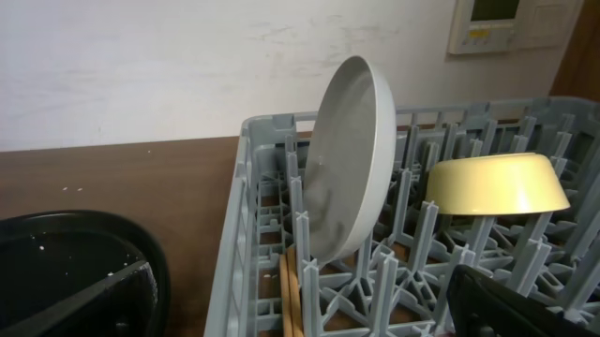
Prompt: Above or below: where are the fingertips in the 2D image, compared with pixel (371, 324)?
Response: Above.

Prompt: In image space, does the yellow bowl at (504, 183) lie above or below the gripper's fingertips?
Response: Above.

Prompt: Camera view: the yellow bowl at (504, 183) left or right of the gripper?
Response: Right.

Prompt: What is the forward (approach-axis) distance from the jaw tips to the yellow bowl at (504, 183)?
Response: 0.150 metres.

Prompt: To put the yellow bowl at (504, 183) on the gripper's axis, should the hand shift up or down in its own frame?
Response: Down.

